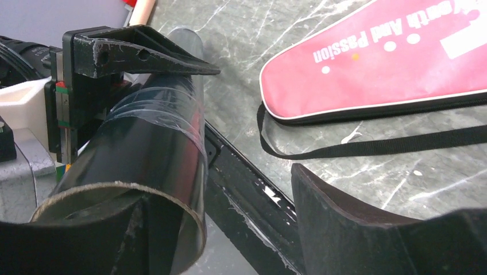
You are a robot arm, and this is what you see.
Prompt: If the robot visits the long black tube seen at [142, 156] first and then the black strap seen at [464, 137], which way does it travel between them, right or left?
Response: right

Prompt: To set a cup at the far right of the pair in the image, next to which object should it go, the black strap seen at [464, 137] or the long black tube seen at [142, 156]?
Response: the black strap

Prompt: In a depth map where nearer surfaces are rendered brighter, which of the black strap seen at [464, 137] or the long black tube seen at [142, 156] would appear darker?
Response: the black strap

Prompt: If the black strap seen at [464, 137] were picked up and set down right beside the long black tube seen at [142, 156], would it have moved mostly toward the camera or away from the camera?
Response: toward the camera

